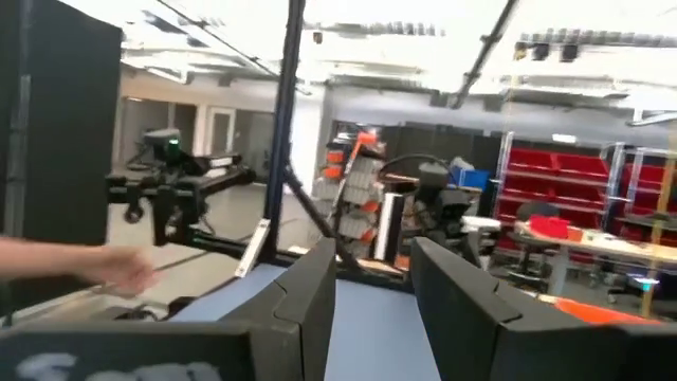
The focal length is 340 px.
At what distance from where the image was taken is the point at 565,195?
11.907ft

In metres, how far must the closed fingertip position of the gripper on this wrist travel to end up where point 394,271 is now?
0.72

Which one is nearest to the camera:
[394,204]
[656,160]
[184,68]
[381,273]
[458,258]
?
[458,258]

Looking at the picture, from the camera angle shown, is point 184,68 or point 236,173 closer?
point 236,173

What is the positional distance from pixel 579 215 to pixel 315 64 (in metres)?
3.54

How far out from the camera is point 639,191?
11.372 ft

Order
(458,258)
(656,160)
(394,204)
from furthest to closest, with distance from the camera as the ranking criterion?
(656,160) > (394,204) > (458,258)

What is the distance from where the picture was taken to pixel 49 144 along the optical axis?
5.302 feet

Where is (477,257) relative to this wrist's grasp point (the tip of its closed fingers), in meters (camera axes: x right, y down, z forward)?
(0.220, 0.091, 0.463)

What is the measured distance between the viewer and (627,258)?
80.09 inches

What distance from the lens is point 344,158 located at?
2959mm

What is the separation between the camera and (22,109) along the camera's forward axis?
1.49 meters

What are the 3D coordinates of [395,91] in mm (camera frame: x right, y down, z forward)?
(701, -1286, 4361)

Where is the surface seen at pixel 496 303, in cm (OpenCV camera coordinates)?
(2.9, 2.1, 6.4)

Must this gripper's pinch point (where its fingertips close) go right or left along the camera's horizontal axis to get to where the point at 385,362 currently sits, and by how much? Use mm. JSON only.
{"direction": "right", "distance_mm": 52}

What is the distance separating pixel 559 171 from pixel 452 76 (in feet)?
5.49

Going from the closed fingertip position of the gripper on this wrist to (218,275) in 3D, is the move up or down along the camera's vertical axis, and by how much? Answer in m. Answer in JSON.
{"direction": "down", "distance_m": 0.154}

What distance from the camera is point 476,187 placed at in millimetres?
3704

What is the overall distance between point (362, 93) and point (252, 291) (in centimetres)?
405.0

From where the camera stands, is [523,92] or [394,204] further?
[523,92]

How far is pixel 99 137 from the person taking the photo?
1.91 metres

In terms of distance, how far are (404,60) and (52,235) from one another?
12.832ft

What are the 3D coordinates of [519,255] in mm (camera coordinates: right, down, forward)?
(1773, 625, 3352)

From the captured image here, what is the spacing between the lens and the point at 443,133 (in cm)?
424.7

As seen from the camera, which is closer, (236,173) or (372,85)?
(236,173)

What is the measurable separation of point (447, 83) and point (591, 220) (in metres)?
2.23

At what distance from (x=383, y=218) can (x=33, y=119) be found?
6.807 feet
